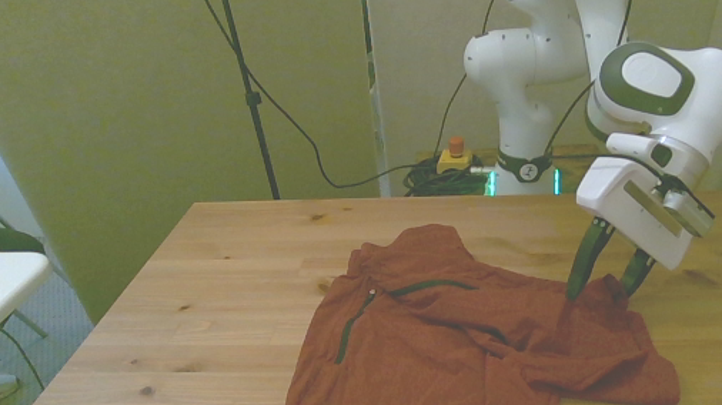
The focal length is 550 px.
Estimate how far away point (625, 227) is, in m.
0.655
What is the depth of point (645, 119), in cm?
67.5
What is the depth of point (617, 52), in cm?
66.8
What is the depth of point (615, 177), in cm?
61.7
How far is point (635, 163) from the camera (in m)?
0.621
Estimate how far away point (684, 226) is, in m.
0.713
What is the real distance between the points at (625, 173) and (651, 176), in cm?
3.9
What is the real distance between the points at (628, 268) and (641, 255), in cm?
2.3
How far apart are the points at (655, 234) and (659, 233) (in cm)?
0.8
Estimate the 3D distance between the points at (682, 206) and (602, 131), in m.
0.153
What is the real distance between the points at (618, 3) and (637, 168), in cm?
29.1
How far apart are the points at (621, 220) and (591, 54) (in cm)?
28.1
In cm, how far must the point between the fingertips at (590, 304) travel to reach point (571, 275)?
5.3
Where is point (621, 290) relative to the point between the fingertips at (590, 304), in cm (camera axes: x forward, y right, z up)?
2.2, 4.6, 1.6
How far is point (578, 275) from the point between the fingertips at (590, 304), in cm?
5.5
